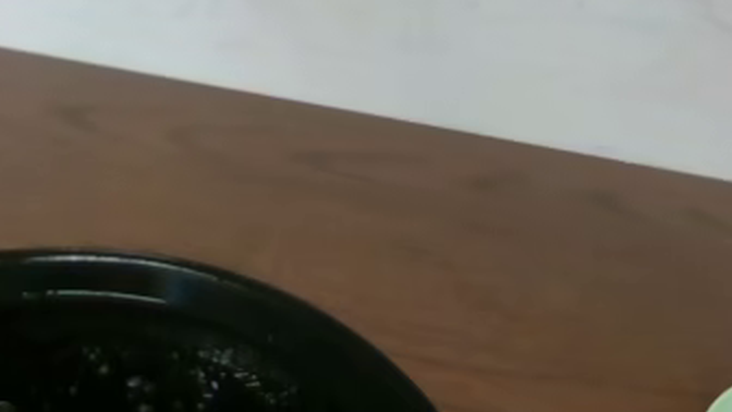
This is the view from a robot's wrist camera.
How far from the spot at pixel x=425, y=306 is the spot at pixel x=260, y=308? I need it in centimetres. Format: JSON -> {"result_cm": 9.8}
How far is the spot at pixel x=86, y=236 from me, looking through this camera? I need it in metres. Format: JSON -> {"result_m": 0.414}
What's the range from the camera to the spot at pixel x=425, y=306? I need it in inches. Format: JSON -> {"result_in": 15.7}
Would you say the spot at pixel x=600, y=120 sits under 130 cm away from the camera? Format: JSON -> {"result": true}
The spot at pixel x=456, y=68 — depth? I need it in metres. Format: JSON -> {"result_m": 0.599}
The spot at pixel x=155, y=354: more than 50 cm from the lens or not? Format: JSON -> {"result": false}
